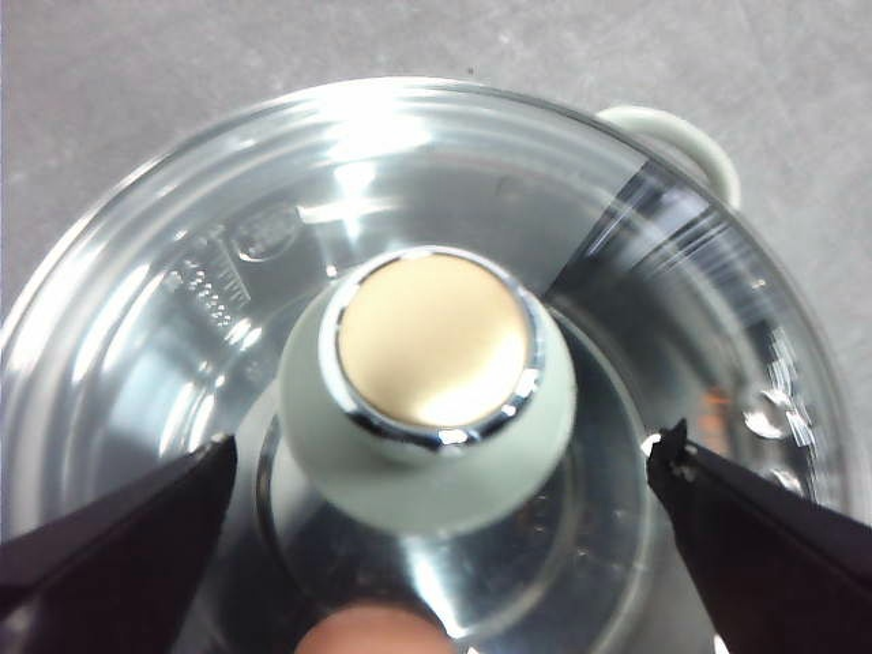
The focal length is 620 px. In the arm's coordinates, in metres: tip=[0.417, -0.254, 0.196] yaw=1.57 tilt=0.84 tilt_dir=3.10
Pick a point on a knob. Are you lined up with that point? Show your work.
Knob: at (433, 342)
Going straight down, the gripper lands at: (445, 452)
Error right in the image ~ -0.003 m
Error up in the image ~ 0.020 m
Image right, in the arm's axes = (cos(yaw), sin(yaw)) = (cos(1.57), sin(1.57)) = (0.001, 1.000)
Image up, in the arm's axes = (-sin(yaw), cos(yaw)) = (-1.000, 0.001)
Move = error right * image right + error up * image up = -0.003 * (0.001, 1.000) + 0.020 * (-1.000, 0.001) = (-0.020, -0.003) m
New position = tip + move = (0.417, -0.254) + (-0.020, -0.003) = (0.397, -0.257) m
Length of the move = sqrt((-0.020)**2 + (-0.003)**2) = 0.02022 m
Lined up (within 0.02 m)? 0.02022 >= 0.02, so no
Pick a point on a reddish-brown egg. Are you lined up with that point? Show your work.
Reddish-brown egg: at (369, 634)
Going straight down, the gripper lands at: (445, 452)
Error right in the image ~ -0.022 m
Error up in the image ~ -0.033 m
Image right, in the arm's axes = (cos(yaw), sin(yaw)) = (cos(1.57), sin(1.57)) = (0.001, 1.000)
Image up, in the arm's axes = (-sin(yaw), cos(yaw)) = (-1.000, 0.001)
Move = error right * image right + error up * image up = -0.022 * (0.001, 1.000) + (-0.033) * (-1.000, 0.001) = (0.033, -0.022) m
New position = tip + move = (0.417, -0.254) + (0.033, -0.022) = (0.450, -0.276) m
Length of the move = sqrt(0.033**2 + (-0.022)**2) = 0.040 m
Lined up (within 0.02 m)? 0.040 >= 0.02, so no
